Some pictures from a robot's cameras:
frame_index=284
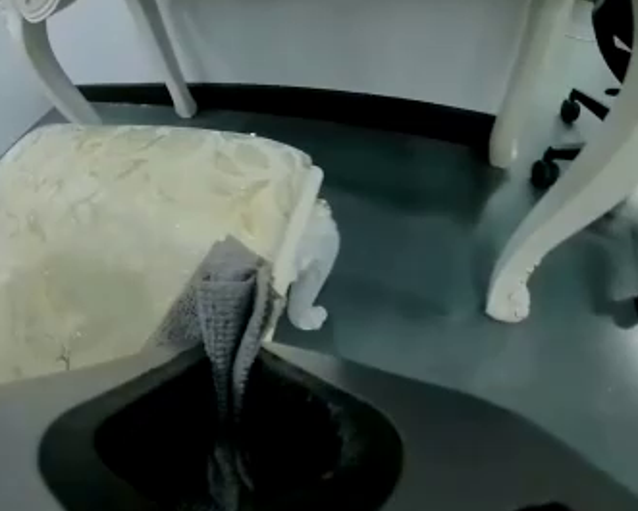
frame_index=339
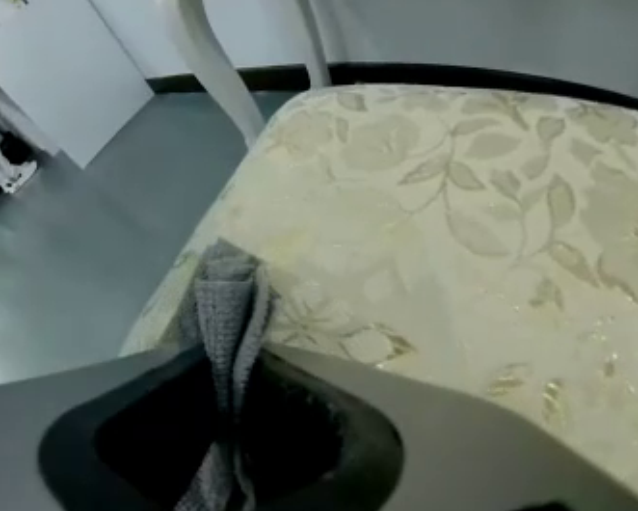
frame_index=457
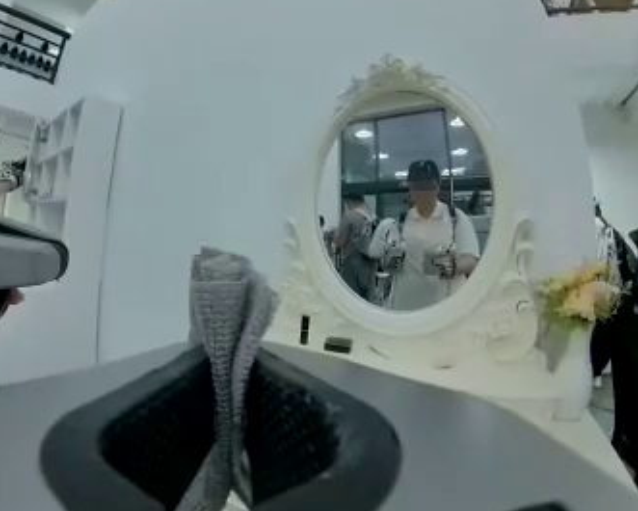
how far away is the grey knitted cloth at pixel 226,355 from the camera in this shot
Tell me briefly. About 9.9 cm.
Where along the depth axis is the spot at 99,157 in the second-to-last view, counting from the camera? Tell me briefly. Approximately 110.4 cm.
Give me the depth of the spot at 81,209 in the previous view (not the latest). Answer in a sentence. It's roughly 96.4 cm from the lens.
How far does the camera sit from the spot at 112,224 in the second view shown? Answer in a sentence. Its depth is about 87.6 cm.
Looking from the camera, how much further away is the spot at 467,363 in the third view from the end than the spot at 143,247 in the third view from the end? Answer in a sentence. My estimate is 38.3 cm.
